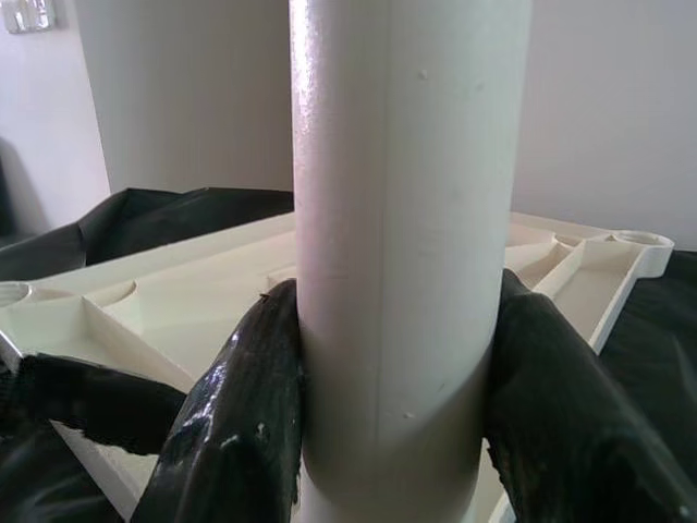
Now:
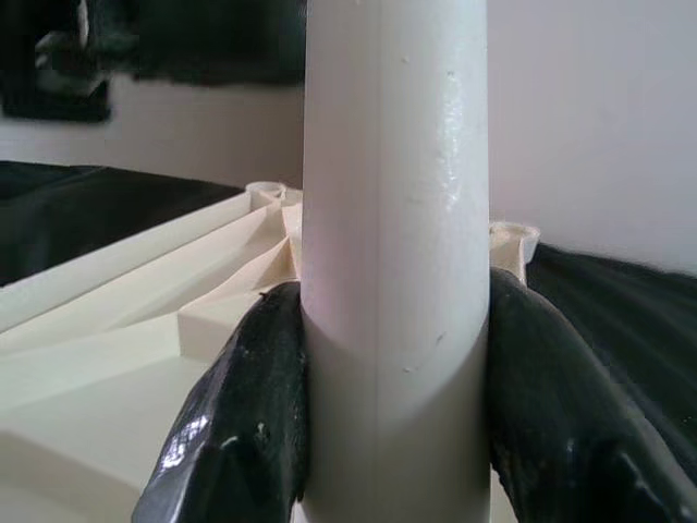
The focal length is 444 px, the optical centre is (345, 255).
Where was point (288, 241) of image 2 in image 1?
hidden
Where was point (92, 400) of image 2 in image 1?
hidden
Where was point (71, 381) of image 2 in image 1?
hidden
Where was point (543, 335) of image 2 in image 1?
on the gripper
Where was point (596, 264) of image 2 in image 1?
out of view
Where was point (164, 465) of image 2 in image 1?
on the gripper
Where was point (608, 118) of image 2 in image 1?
out of view
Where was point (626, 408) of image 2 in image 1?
on the gripper
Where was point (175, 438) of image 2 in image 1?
on the gripper
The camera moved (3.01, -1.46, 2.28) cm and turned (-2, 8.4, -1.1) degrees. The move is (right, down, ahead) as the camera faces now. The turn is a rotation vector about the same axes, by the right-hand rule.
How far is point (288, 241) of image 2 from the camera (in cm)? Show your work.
In image 1: hidden, so can't triangulate
Estimated depth ~ 42.8 cm
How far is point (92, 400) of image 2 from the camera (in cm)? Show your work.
In image 1: hidden, so can't triangulate
Estimated depth ~ 23.6 cm
